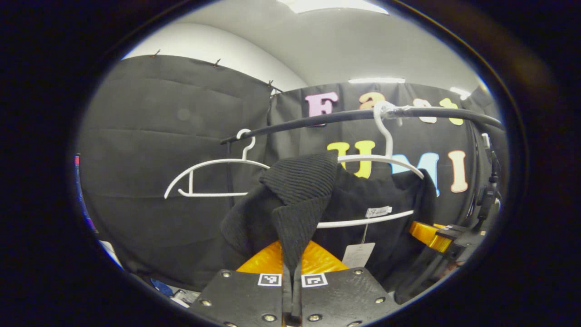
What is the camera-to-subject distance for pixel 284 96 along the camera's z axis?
4.233 ft

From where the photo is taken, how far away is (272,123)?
49.81 inches

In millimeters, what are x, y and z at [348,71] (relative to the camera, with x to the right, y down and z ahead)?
(1208, -2171, 2203)

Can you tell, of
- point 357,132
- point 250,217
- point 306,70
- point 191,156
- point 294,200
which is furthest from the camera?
point 306,70

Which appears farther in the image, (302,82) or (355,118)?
(302,82)

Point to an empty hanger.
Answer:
(214, 174)

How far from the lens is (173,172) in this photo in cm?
61.0

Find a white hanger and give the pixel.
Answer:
(385, 159)

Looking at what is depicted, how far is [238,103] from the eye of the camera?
41.21 inches

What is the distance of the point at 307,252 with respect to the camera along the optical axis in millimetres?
99

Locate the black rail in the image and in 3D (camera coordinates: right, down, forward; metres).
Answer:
[318, 120], at (0.052, -0.094, 0.251)

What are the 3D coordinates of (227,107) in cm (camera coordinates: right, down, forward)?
(-48.0, -50.7, 96.3)

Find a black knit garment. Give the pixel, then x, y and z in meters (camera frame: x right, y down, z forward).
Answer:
(377,195), at (0.145, 0.057, 0.204)

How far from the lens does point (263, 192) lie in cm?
13.5

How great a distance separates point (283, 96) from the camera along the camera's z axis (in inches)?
51.16

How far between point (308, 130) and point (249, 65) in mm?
1400

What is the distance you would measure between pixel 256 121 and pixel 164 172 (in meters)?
0.870

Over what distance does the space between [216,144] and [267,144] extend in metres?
0.440

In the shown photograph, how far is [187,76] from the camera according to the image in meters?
0.661

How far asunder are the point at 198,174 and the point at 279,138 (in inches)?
26.94

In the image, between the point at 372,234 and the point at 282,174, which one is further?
the point at 372,234
